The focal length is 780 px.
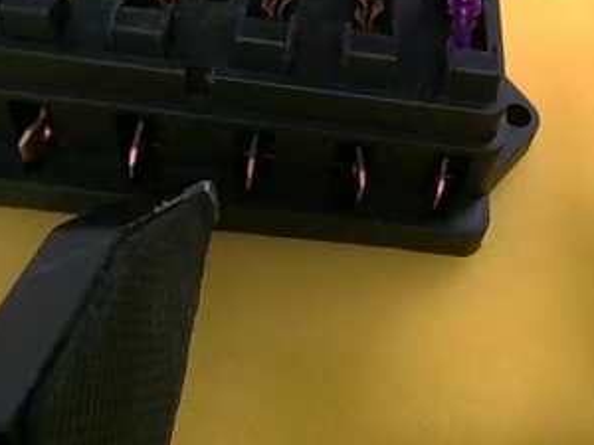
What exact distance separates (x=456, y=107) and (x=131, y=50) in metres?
0.045

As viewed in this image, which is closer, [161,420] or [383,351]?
[161,420]

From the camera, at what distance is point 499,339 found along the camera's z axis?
0.378ft

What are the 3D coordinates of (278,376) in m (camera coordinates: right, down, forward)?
(-0.002, 0.021, 0.112)

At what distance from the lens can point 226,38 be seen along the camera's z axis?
11.1 centimetres

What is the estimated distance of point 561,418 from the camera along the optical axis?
4.28 inches

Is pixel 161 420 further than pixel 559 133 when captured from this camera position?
No

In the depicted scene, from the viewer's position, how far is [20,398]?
0.062m

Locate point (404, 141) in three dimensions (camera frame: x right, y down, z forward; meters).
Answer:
(0.015, -0.012, 0.110)

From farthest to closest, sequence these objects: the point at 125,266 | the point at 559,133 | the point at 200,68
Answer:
the point at 559,133
the point at 200,68
the point at 125,266

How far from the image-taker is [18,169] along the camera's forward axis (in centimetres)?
12.1

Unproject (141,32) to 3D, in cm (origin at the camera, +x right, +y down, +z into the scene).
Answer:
(-2.1, -2.6, 10.6)

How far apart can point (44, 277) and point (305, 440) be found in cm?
4.7

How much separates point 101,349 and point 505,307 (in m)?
0.066

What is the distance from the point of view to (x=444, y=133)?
111 millimetres

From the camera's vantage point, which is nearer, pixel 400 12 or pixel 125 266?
pixel 125 266

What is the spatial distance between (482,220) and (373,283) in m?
0.019

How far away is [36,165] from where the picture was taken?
0.396 ft

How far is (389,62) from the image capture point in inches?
4.12

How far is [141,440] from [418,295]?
51 mm

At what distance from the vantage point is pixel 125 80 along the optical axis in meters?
0.109

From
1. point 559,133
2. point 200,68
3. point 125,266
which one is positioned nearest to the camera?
point 125,266
